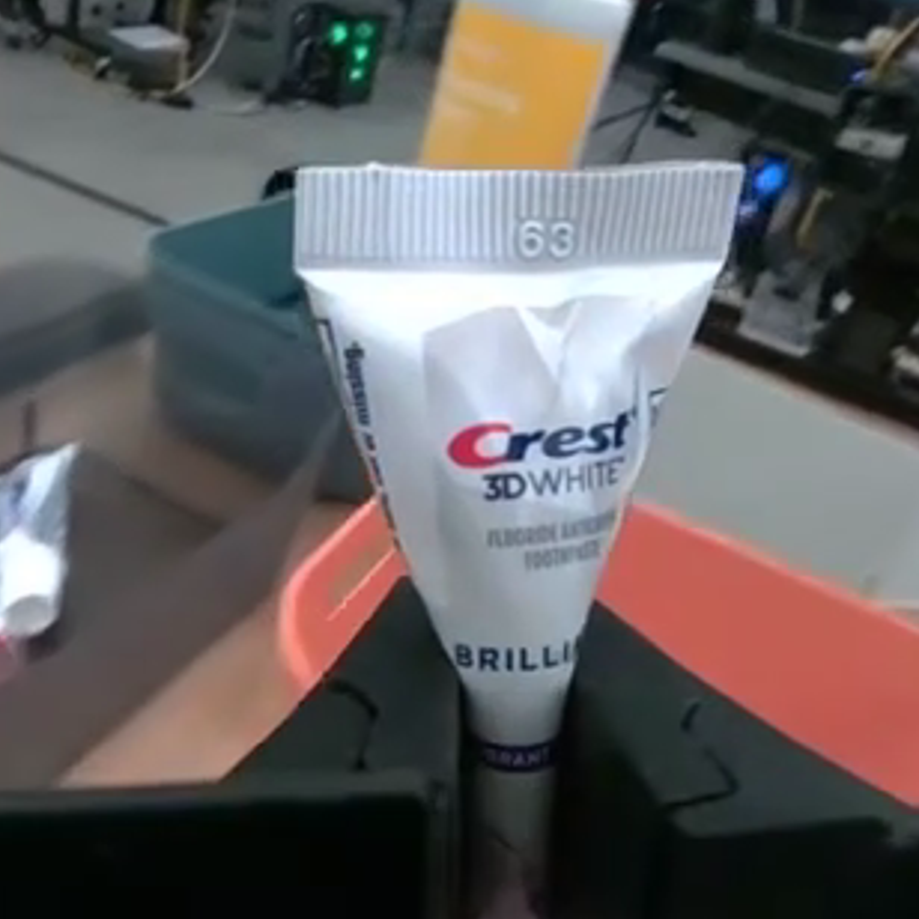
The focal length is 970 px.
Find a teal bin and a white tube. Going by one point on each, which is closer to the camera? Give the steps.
Teal bin: at (246, 389), depth ≈ 38.9 cm
White tube: at (508, 284), depth ≈ 7.7 cm
Comparison: 7.7 < 38.9
Closer: white tube
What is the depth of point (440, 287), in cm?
7.7
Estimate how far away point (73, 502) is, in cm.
37.6
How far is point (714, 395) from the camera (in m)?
0.464
